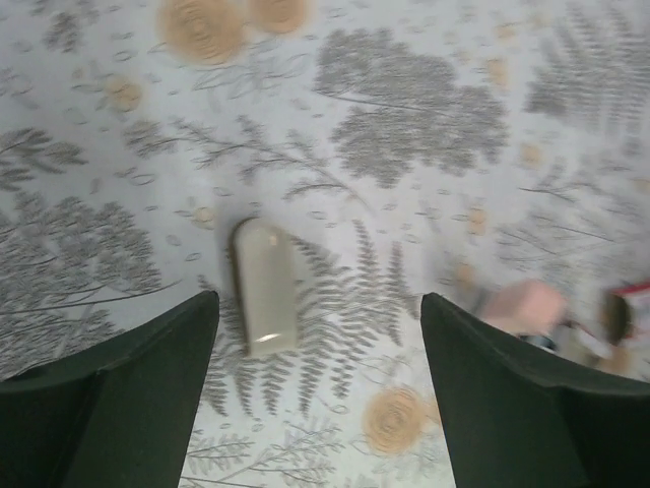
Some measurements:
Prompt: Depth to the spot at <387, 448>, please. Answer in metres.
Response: It's roughly 0.231 m from the lens.

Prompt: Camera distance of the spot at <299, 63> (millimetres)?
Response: It's about 208 mm away.

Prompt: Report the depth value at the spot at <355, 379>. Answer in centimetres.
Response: It's 22.4 cm away.

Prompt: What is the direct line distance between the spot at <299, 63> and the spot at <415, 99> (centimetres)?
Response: It comes to 7.1 cm.

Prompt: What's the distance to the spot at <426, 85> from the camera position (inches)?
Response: It's about 9.2 in away.

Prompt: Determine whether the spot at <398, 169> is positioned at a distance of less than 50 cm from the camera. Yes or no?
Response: yes

